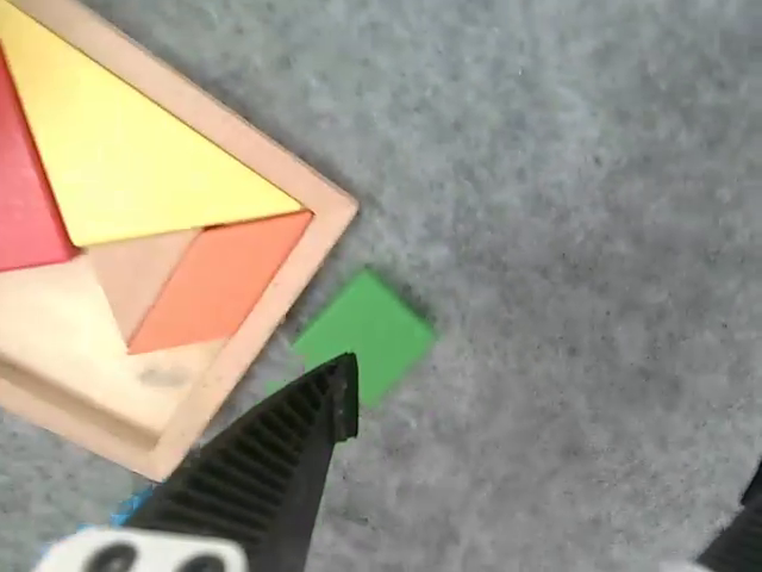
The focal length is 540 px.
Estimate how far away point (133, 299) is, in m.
0.18
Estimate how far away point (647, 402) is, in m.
0.22
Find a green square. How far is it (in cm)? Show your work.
Pixel: (368, 328)
Edges: (326, 307), (401, 377)
Size in the image = √((401 − 326)² + (377 − 307)²) = 103 px
Real size ≈ 3.8 cm
Depth = focal length × real size / size in the image = 540 × 3.8 / 103 = 19.9 cm
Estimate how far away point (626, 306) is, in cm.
20.8
